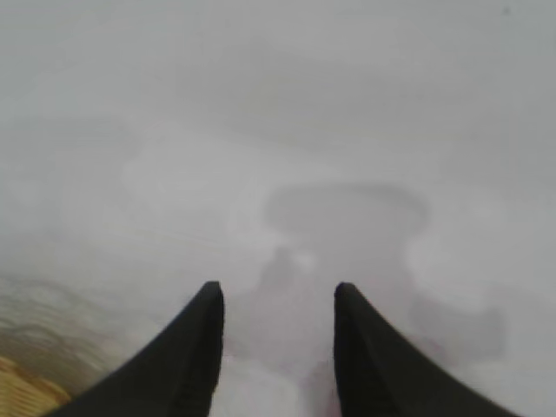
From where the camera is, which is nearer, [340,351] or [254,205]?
[340,351]

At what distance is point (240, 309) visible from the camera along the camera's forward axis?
8.98 inches

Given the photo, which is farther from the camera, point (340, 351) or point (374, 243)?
point (374, 243)

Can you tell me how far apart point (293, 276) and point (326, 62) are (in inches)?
4.41

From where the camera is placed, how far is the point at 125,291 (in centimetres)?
24.1

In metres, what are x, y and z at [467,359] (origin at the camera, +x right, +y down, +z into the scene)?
(0.087, 0.075, 0.209)

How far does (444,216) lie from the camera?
21.5 centimetres

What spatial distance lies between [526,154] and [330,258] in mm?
105

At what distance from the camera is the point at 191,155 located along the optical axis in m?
0.240

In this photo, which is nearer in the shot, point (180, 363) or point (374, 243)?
point (180, 363)

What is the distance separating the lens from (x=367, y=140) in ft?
0.739

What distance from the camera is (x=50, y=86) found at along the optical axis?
259 mm

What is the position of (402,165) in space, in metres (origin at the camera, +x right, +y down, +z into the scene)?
(0.060, -0.017, 0.221)

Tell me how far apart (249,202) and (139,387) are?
16.3cm

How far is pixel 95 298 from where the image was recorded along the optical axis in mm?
244

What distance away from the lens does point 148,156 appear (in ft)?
0.802

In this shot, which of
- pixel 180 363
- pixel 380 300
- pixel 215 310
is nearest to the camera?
pixel 180 363

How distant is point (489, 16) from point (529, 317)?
14.5cm

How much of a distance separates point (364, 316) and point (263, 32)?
18.3 cm

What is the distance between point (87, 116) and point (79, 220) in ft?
0.191

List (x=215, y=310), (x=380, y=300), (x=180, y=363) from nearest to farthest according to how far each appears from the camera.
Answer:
(x=180, y=363) → (x=215, y=310) → (x=380, y=300)

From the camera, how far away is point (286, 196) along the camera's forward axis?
0.753 feet

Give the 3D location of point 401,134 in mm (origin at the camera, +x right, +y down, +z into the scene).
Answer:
(60, -32, 222)
